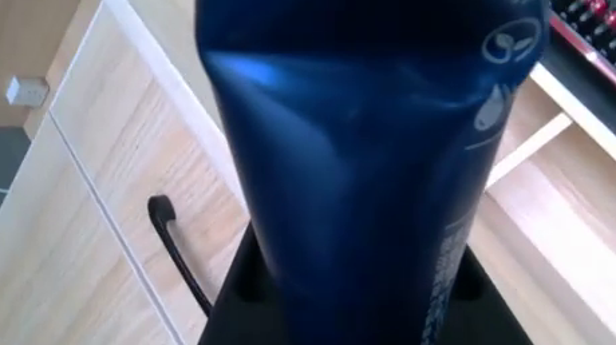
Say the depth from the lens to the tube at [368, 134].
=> 4.4 centimeters.
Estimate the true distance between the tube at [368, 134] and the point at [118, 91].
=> 36.4 centimeters.
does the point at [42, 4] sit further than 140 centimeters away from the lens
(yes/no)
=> No.
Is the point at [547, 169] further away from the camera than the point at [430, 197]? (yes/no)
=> Yes.
